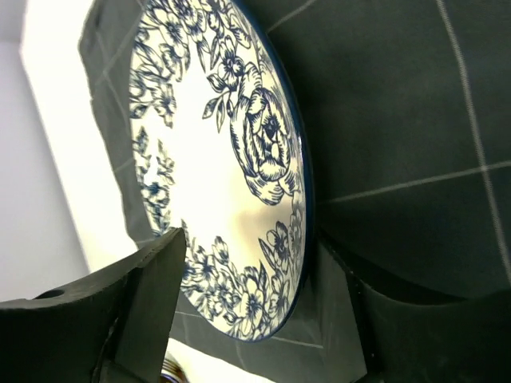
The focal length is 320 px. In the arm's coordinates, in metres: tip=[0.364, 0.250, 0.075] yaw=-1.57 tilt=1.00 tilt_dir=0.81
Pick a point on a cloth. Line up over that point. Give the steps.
Cloth: at (399, 120)
Going straight down, the gripper lands at: (280, 223)
Offset right in the image ≈ 0.053 m
Offset up in the image ≈ 0.053 m
Image right, in the arm's axes = (cos(yaw), sin(yaw)) = (cos(-1.57), sin(-1.57)) = (0.001, -1.000)
Image up, in the arm's axes = (-sin(yaw), cos(yaw)) = (1.000, 0.001)
Move = offset right * image right + offset up * image up = 0.053 * (0.001, -1.000) + 0.053 * (1.000, 0.001) = (0.053, -0.053) m
New position = tip + move = (0.364, 0.250) + (0.053, -0.053) = (0.417, 0.197) m
Length of the move = sqrt(0.053^2 + (-0.053)^2) = 0.075 m
Lined up before the move (within 0.02 m)? 0.075 >= 0.02, so no
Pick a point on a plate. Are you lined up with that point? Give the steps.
Plate: at (216, 159)
Going straight down, the gripper lands at: (280, 223)
Offset right in the image ≈ -0.060 m
Offset up in the image ≈ 0.027 m
Image right, in the arm's axes = (cos(yaw), sin(yaw)) = (cos(-1.57), sin(-1.57)) = (0.001, -1.000)
Image up, in the arm's axes = (-sin(yaw), cos(yaw)) = (1.000, 0.001)
Move = offset right * image right + offset up * image up = -0.060 * (0.001, -1.000) + 0.027 * (1.000, 0.001) = (0.027, 0.060) m
New position = tip + move = (0.364, 0.250) + (0.027, 0.060) = (0.391, 0.310) m
Length of the move = sqrt(0.027^2 + 0.060^2) = 0.066 m
Lined up (within 0.02 m)? 0.066 >= 0.02, so no
